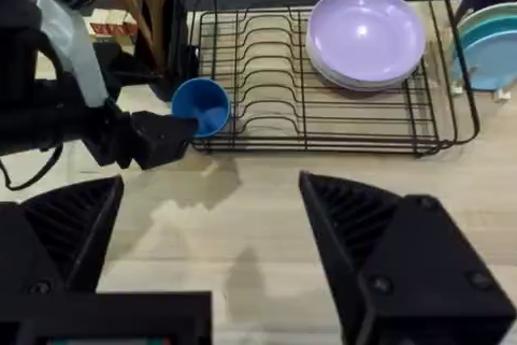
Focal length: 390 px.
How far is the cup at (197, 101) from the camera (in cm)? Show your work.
True size ≈ 8.5 cm
Edges: (181, 84), (223, 128)
Size in pixels = √((223 - 181)² + (128 - 84)²) = 61 px
Depth = focal length × true size / size in pixels = 390 × 8.5 / 61 = 54.3 cm
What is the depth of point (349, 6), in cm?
62.9
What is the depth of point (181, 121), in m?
0.399
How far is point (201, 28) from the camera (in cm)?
71.3
